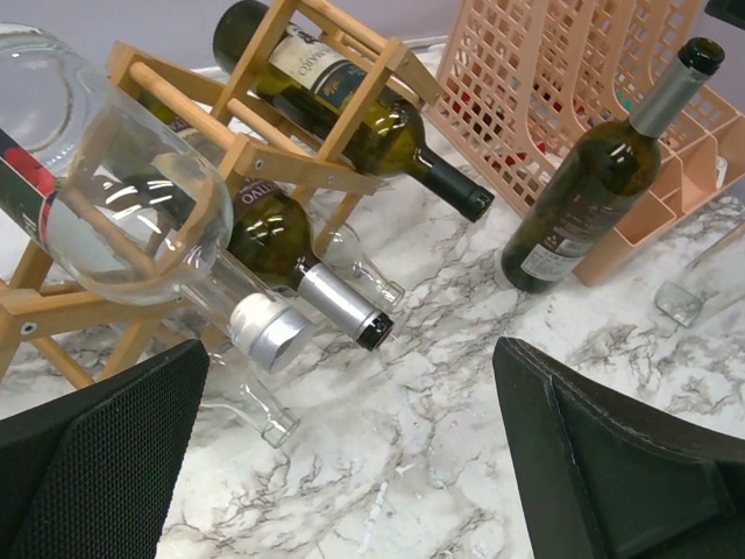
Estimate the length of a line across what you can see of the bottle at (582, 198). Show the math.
True size: about 28.4 cm
Endpoints: (508, 280), (719, 47)
Size in pixels = sqrt((719 - 508)^2 + (280 - 47)^2) = 314 px
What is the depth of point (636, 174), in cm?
41.2
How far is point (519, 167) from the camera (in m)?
0.60
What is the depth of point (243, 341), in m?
0.24
